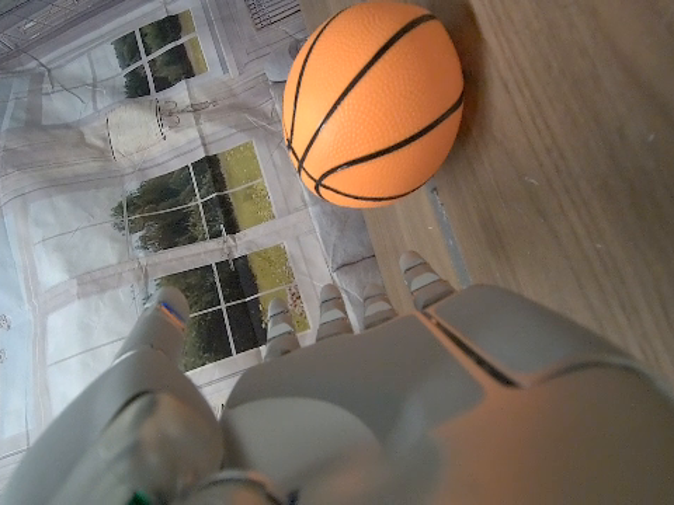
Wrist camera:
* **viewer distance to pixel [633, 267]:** 0.144 m
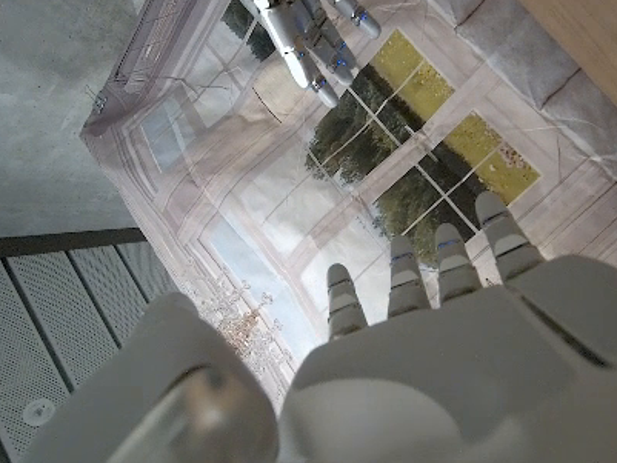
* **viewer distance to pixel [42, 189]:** 1.311 m
